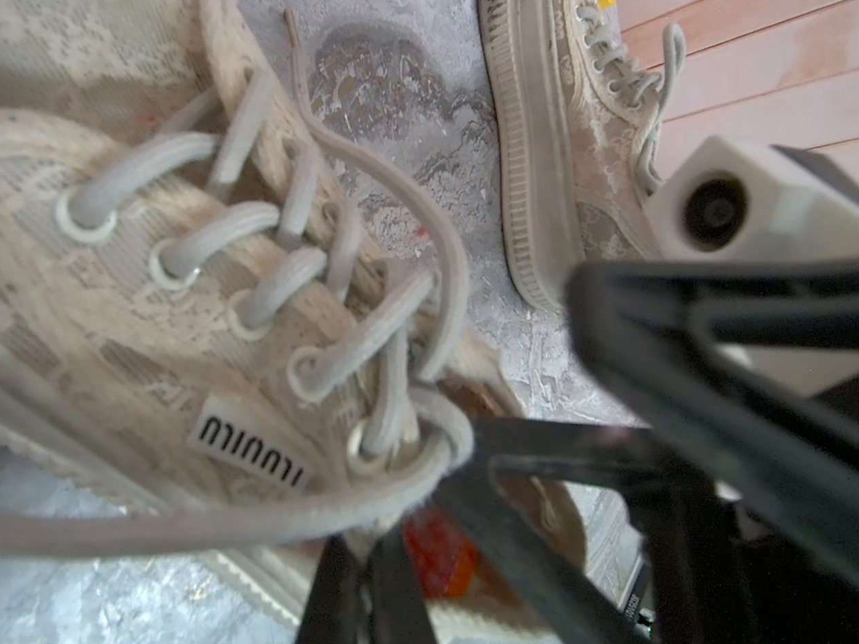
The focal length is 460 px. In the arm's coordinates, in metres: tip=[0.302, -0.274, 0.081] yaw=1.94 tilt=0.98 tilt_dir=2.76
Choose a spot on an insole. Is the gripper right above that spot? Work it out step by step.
Insole: pixel (438, 552)
Where the gripper would land: (211, 474)
Offset right in the image ~ 0.006 m
Offset up in the image ~ -0.002 m
Image right, in the arm's axes = (cos(yaw), sin(yaw)) = (cos(1.94), sin(1.94)) = (-0.361, 0.933)
Image up, in the arm's axes = (-sin(yaw), cos(yaw)) = (-0.933, -0.361)
Move = offset right * image right + offset up * image up = 0.006 * (-0.361, 0.933) + (-0.002) * (-0.933, -0.361) = (0.000, 0.006) m
New position = tip + move = (0.302, -0.274) + (0.000, 0.006) = (0.302, -0.268) m
Length of the move = sqrt(0.000**2 + 0.006**2) = 0.006 m
Lined up (within 0.02 m)? 0.006 < 0.02, so yes
